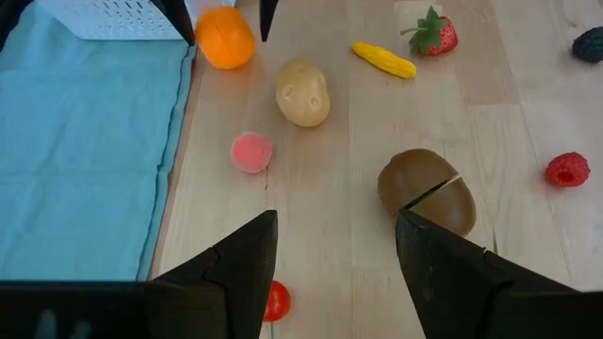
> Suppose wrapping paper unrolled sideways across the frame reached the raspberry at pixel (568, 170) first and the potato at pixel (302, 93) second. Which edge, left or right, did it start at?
right
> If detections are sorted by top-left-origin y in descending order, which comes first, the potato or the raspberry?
the raspberry
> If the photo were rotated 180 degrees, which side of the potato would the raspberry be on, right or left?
left
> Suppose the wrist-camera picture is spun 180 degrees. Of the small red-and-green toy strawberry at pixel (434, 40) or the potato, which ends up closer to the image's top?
the potato
